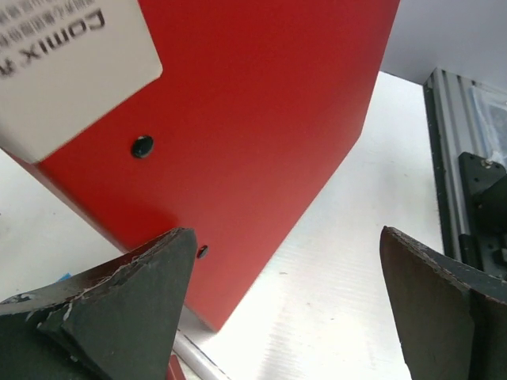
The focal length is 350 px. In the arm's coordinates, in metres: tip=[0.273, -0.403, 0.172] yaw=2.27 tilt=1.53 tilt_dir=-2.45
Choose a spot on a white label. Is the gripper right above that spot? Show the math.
White label: pixel (51, 58)
Going straight down, the gripper lands at: (228, 330)
Offset right in the image ≈ -0.073 m
Offset up in the image ≈ -0.009 m, ignoring height (the point only appears above the landing spot because of the viewpoint)
Image right, in the arm's axes = (cos(yaw), sin(yaw)) = (cos(2.27), sin(2.27)) = (-0.644, 0.765)
Image up, in the arm's axes = (-sin(yaw), cos(yaw)) = (-0.765, -0.644)
Move = offset right × image right + offset up × image up = -0.073 × (-0.644, 0.765) + (-0.009) × (-0.765, -0.644) = (0.054, -0.050) m
Target = tip + move = (0.273, -0.403) + (0.054, -0.050) = (0.327, -0.453) m
Length of the move = √(0.054² + (-0.050)²) = 0.074 m
Lined up (within 0.02 m)? 0.074 ≥ 0.02, so no
